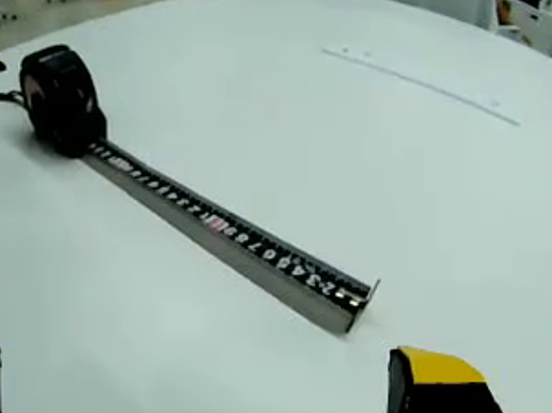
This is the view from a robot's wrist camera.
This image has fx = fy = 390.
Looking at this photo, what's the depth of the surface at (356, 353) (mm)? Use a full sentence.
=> Looking through the camera, the surface at (356, 353) is about 179 millimeters away.
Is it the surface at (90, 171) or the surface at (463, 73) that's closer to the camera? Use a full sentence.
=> In the comparison between the surface at (90, 171) and the surface at (463, 73), the closer to the camera is the surface at (90, 171).
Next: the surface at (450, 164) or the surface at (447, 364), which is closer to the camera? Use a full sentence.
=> Measured from the camera, the closer of the surface at (450, 164) and the surface at (447, 364) is the surface at (447, 364).
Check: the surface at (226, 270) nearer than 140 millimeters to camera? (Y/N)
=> N
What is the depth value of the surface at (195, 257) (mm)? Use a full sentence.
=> From the look of it, the surface at (195, 257) is 221 millimeters from the camera.
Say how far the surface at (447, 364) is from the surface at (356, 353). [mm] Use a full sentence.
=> Taking depth into account, the surface at (447, 364) and the surface at (356, 353) are 84 millimeters apart.
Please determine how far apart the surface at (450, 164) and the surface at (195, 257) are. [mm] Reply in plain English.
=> Straight-line distance, the surface at (450, 164) to the surface at (195, 257): 218 millimeters.
